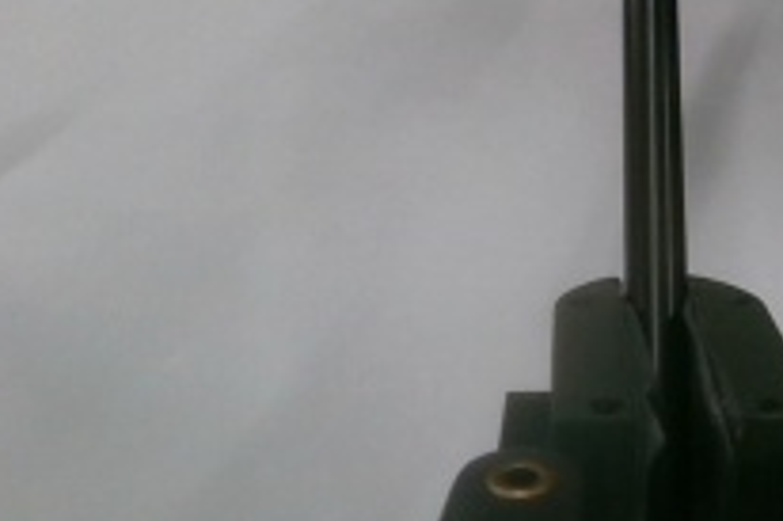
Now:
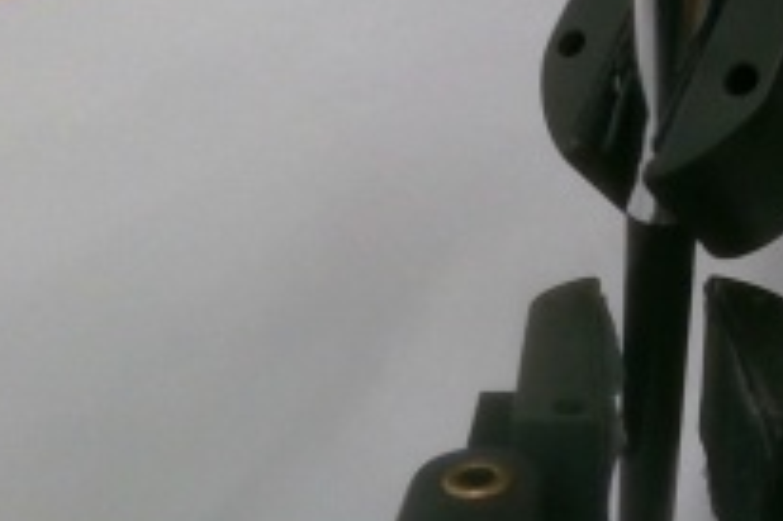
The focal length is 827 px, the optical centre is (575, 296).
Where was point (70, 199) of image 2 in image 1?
out of view
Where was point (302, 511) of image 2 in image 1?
[388, 182]
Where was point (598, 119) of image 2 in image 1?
moved
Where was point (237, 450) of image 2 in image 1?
[329, 139]
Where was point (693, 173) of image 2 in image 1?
moved
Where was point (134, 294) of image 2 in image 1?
[220, 24]
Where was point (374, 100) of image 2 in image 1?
out of view
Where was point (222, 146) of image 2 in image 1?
out of view
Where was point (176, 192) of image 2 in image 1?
out of view
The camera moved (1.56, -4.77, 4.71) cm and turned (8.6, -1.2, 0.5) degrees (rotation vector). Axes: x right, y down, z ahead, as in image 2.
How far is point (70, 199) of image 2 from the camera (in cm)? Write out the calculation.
Same point in image 1: out of view, so can't triangulate
Depth ≈ 27.0 cm
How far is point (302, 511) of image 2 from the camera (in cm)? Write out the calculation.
Same point in image 1: (388, 182)
Lens distortion: small
With the camera's turn undone = (388, 182) rotated by (-8.6, 1.2, -0.5) degrees = (407, 309)
Parallax in y = 309 − 511 = -202 px
Pixels from centre = 309 − 296 = 13 px
Depth = (focal length × move down − pixels from centre × move ahead) ÷ parallax = (827 × (-4.77) − 13 × 4.71) ÷ (-202) = (-3944.79 − 61.23) ÷ (-202) = -4006.02 ÷ (-202) = 19.8 cm
